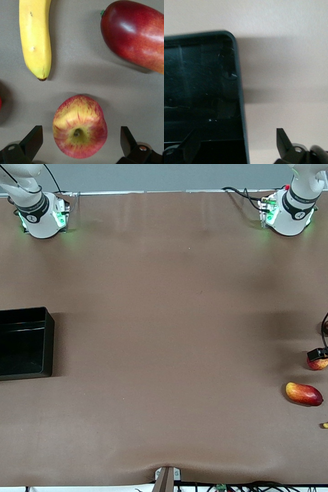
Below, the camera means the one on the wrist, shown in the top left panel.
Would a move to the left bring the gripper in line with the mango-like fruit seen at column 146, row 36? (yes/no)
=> no
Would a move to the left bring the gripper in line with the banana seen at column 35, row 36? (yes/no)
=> yes
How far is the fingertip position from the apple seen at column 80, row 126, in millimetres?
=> 23
